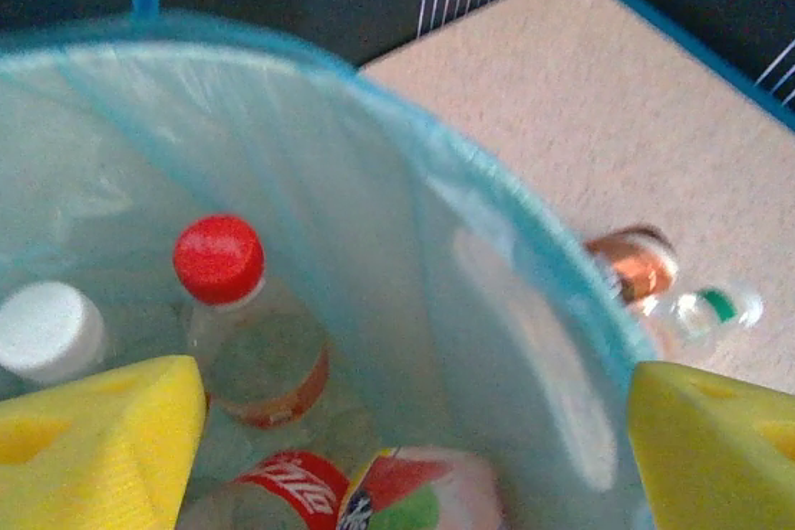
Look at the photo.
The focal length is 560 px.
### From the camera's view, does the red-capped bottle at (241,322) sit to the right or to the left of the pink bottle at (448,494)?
Left.

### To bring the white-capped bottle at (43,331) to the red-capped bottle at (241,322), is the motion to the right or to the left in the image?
Right.

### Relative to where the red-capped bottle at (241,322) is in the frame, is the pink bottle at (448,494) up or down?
Down.

